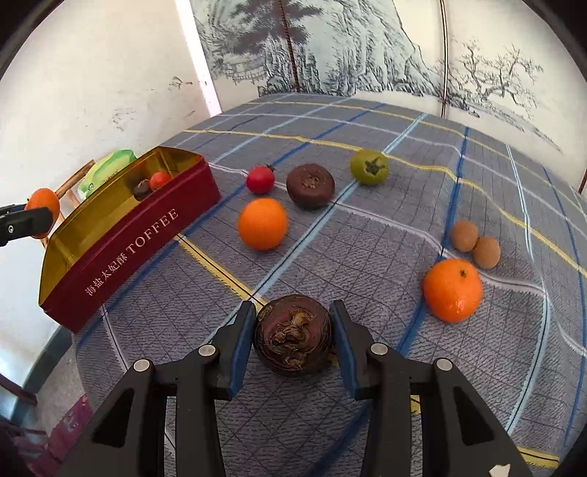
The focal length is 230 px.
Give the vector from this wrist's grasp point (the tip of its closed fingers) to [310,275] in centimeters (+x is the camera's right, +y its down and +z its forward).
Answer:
(1.2, -1.9, 2.3)

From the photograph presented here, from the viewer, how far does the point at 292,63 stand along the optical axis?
0.581m

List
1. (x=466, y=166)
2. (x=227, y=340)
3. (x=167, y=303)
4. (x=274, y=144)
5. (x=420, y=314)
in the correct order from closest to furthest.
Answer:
(x=227, y=340)
(x=420, y=314)
(x=167, y=303)
(x=466, y=166)
(x=274, y=144)

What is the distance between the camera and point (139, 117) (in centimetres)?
72.5

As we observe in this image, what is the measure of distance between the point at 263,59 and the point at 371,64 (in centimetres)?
41.1

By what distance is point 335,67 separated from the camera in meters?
0.521

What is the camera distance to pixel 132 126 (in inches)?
28.41

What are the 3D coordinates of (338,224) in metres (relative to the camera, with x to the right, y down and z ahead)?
(0.038, -0.020, 0.179)

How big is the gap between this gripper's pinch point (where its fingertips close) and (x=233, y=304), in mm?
43

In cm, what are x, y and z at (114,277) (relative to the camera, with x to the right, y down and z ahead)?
(-16.6, 2.6, 16.3)

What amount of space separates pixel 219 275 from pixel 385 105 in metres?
0.521

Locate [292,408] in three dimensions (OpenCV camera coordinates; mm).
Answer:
(1, 82, 96)

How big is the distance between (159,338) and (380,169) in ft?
0.758

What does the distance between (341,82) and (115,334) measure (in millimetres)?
791

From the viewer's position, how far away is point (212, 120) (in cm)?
50.1

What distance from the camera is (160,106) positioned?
77.3 cm

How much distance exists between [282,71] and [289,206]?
0.734m

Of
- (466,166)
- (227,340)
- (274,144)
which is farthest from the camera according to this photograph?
(274,144)

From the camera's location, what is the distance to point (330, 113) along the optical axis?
392 mm

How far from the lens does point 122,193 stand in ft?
0.893

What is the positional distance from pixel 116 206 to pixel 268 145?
259 millimetres

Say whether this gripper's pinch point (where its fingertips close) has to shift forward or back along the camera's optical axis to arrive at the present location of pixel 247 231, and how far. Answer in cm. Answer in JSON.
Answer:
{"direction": "forward", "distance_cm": 2.6}

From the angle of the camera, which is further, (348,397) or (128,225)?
(128,225)

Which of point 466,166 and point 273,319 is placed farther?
point 466,166

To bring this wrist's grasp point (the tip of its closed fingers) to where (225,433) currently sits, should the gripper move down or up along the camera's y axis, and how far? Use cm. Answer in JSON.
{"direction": "down", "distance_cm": 6.4}

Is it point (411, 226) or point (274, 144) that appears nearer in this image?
point (411, 226)

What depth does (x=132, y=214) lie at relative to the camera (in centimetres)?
16.0
